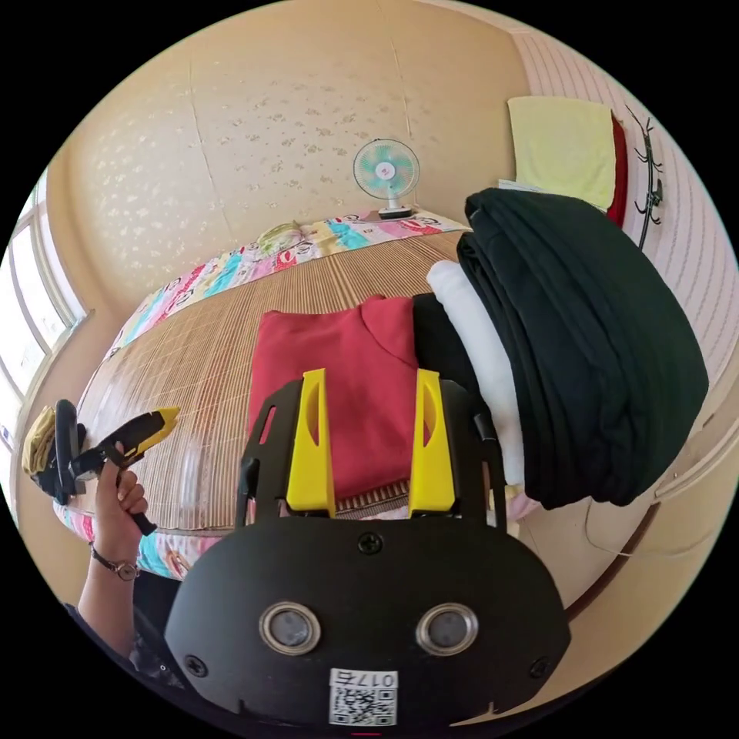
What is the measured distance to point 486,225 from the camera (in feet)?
0.633

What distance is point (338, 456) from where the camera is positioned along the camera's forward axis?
228mm

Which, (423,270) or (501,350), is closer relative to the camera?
(501,350)

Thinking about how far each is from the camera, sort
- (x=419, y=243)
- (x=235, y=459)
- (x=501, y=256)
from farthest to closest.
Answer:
(x=419, y=243) > (x=235, y=459) > (x=501, y=256)

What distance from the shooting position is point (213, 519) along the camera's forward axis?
241mm

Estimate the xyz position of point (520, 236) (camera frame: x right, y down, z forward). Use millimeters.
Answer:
(153, -139, 157)

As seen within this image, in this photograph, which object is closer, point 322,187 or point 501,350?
point 501,350

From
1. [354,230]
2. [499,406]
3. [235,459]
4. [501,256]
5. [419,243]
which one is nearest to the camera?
[501,256]

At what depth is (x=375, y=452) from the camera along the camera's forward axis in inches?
8.86

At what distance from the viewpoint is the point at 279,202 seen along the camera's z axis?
1211mm

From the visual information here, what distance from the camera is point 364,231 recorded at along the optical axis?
41.38 inches

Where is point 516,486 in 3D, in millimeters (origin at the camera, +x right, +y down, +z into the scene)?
(203, 152, 231)

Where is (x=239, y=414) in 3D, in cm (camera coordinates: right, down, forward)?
(-24.9, 7.5, 37.2)

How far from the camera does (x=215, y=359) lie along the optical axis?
1.651ft

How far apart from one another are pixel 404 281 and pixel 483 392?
1.474 ft

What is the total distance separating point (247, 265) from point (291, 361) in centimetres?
112.9

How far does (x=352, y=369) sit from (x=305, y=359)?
0.247 ft

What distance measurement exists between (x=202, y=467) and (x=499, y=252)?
21.82 inches

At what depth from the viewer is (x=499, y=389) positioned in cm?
25.0

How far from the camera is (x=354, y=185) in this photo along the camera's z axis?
125.4 cm

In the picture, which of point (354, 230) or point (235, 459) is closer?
point (235, 459)

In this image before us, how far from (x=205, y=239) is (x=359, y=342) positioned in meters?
1.851

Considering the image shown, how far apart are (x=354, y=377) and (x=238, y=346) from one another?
16.22 inches
